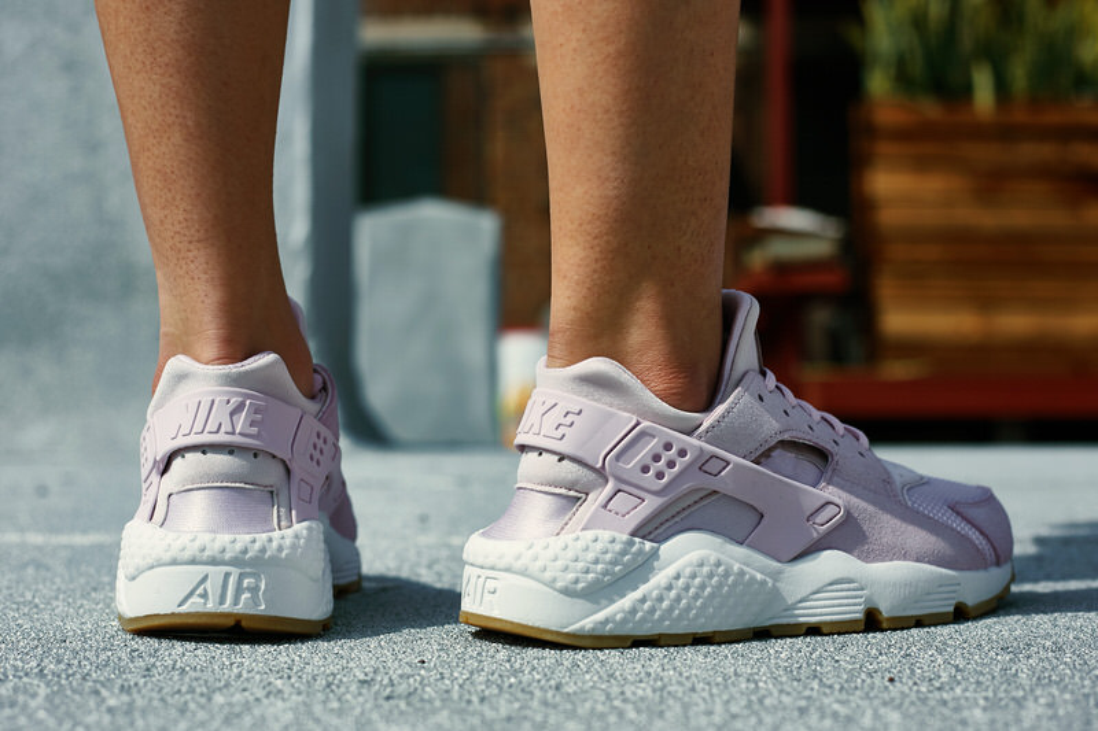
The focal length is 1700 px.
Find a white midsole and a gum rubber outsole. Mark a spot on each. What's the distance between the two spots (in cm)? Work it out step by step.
White midsole: at (696, 584), depth ~ 80.0 cm
Gum rubber outsole: at (739, 634), depth ~ 81.3 cm
Gap in the image plane ~ 3.3 cm
Depth gap = 81.3 - 80.0 = 1.3 cm
Straight-line distance = sqrt(gap in the image plane**2 + depth gap**2) = sqrt(3.3**2 + 1.3**2) = 3.5 cm
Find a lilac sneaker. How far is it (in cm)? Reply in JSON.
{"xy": [721, 519], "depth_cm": 81.8}
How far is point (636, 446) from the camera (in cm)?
79.9
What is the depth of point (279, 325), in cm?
85.1
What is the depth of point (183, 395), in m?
0.816
